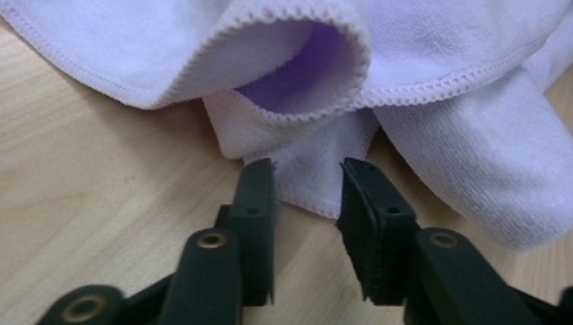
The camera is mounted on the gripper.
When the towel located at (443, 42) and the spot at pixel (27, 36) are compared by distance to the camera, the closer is the towel located at (443, 42).
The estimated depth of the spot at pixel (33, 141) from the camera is 114 mm.
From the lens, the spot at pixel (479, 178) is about 102 mm away.
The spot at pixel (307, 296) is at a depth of 113 mm.
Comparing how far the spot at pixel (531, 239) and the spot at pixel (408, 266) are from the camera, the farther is the spot at pixel (531, 239).
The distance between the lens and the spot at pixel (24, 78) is 126 mm.
